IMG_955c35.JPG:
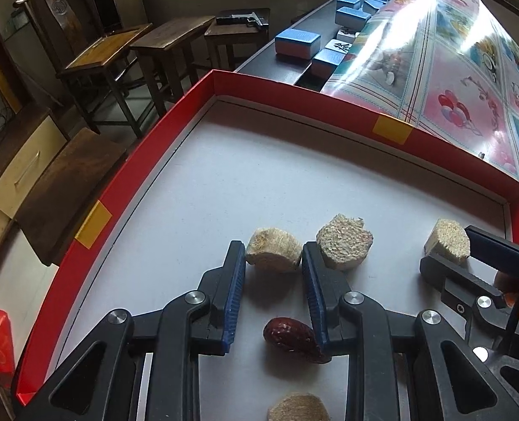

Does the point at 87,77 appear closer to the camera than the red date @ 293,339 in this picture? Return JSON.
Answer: {"value": false}
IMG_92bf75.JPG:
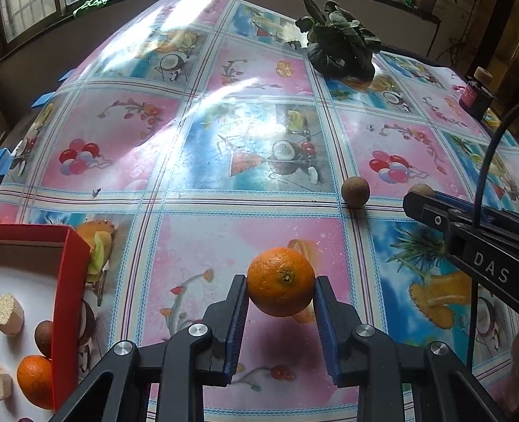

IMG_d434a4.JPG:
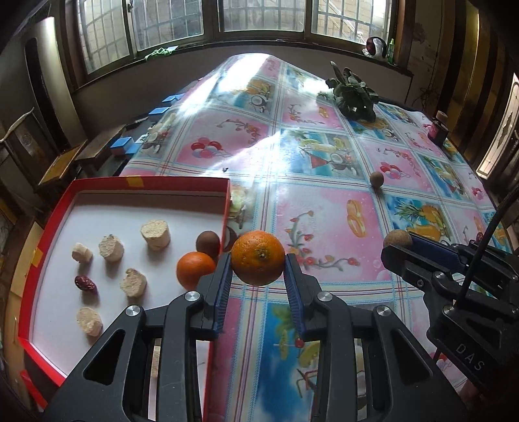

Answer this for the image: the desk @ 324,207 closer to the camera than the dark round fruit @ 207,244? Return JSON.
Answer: {"value": false}
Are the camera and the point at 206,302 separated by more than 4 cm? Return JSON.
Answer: {"value": true}
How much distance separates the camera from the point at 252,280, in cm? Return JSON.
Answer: {"value_cm": 11.0}
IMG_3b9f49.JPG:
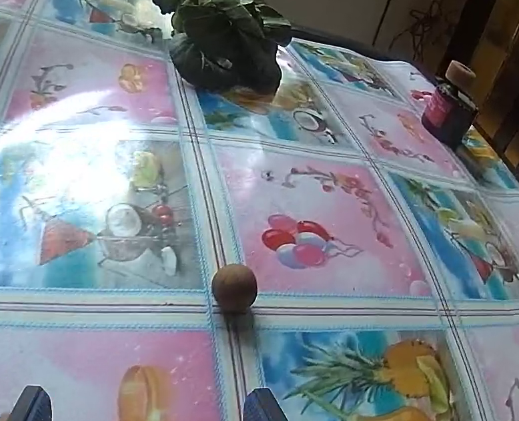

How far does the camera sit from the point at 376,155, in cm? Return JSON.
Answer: {"value_cm": 35.6}
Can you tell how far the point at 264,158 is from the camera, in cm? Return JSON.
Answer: {"value_cm": 29.4}
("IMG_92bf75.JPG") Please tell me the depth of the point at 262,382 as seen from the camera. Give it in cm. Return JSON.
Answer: {"value_cm": 11.4}
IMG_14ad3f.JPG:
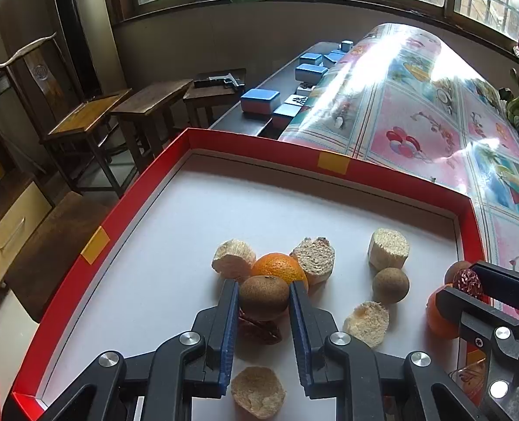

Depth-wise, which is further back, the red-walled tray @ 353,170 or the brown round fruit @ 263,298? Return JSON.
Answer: {"value": "red-walled tray"}
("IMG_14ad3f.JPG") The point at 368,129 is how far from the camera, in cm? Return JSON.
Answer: {"value_cm": 26.0}
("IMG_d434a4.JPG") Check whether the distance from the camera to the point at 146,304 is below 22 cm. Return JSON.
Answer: {"value": true}
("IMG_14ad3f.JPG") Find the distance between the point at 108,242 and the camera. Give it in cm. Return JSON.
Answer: {"value_cm": 16.9}
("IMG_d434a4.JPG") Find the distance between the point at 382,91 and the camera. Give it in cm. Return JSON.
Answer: {"value_cm": 100.5}
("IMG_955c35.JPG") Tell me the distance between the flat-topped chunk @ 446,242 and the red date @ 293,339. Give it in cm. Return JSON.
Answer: {"value_cm": 9.6}
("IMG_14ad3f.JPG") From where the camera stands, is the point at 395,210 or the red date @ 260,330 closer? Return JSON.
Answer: {"value": "red date @ 260,330"}
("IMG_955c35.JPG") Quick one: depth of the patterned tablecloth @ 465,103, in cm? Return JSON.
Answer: {"value_cm": 18.8}
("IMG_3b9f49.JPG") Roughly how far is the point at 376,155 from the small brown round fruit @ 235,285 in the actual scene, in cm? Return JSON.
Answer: {"value_cm": 22.6}
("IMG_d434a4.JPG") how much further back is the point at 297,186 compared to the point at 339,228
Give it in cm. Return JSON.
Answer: {"value_cm": 4.1}
